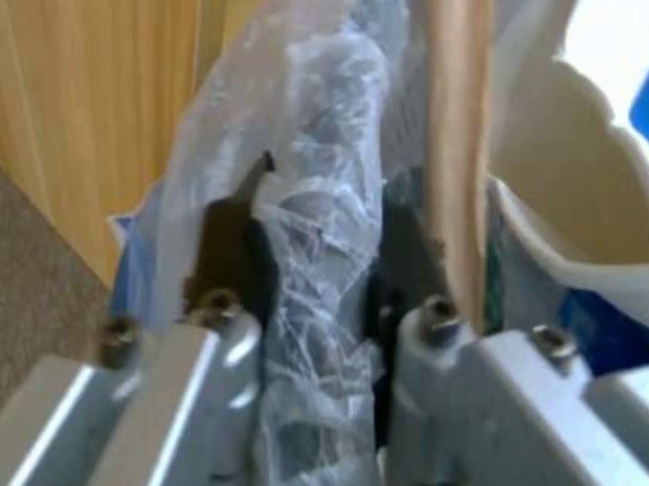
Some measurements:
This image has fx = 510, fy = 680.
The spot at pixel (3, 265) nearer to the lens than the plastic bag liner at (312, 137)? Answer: no
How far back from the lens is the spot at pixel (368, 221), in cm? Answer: I'd estimate 11.3 cm.
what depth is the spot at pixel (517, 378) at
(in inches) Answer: It's 3.1 in away.
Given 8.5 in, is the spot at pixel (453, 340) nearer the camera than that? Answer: yes
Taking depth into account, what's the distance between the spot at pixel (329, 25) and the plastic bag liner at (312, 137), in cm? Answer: Estimated: 2.7 cm.
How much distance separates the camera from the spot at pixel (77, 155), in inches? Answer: Estimated at 11.9 in.
